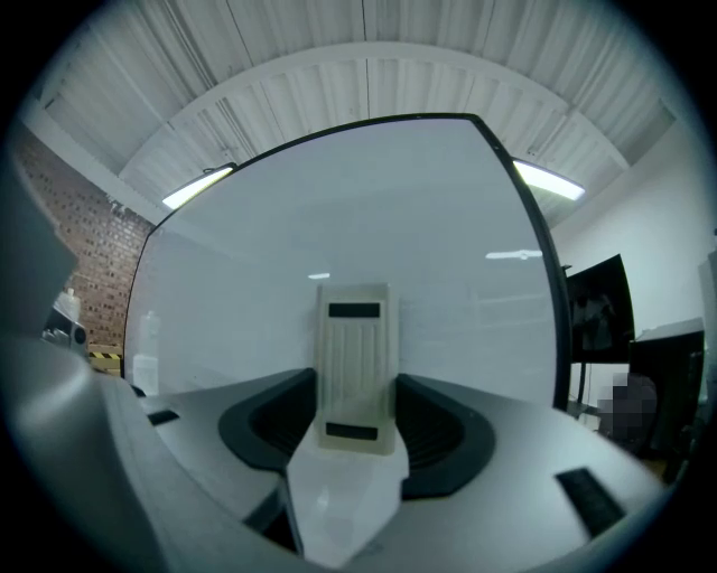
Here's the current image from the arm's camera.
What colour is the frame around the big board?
The frame around the big board is black.
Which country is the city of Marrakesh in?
Marrakesh is in Morocco.
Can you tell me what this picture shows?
A wide-angle view shows a gripper with a pale, ribbed rectangular object between its dark pads, facing a large whiteboard in a room with a white ceiling.
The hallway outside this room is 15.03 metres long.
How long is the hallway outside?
The hallway outside is 15.03 metres long.
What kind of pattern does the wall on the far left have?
The wall on the far left has a brick pattern.
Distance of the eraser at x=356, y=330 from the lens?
Estimated at 97 mm.
